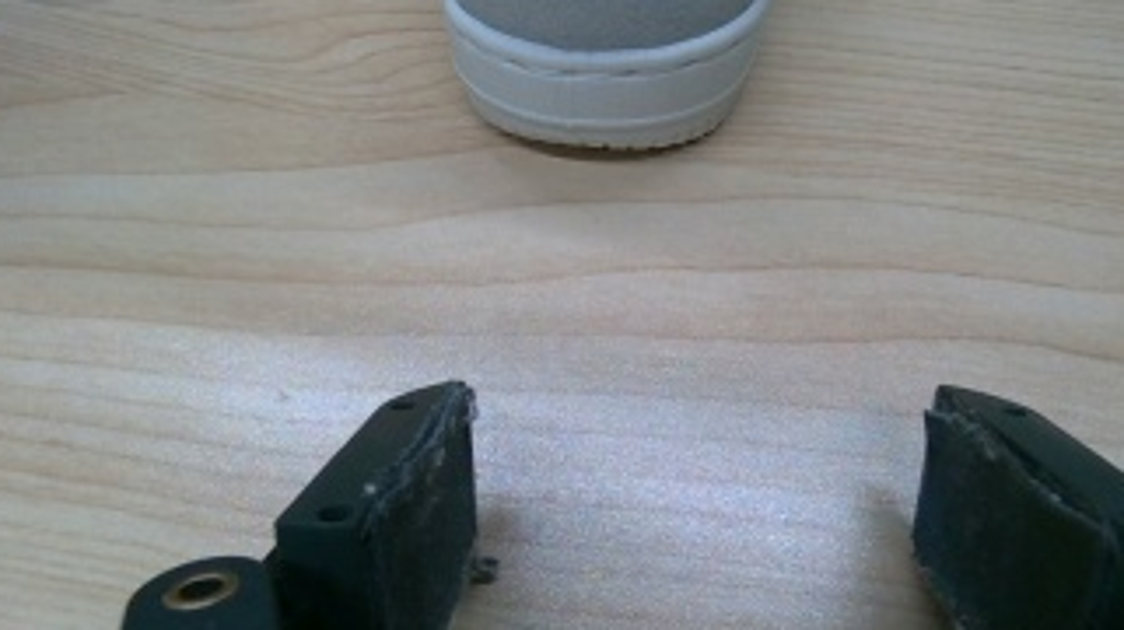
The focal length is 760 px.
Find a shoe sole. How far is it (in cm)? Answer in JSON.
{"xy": [639, 99], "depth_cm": 12.8}
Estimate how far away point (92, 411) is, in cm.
11.6
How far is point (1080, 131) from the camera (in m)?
0.147
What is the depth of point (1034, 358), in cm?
12.2
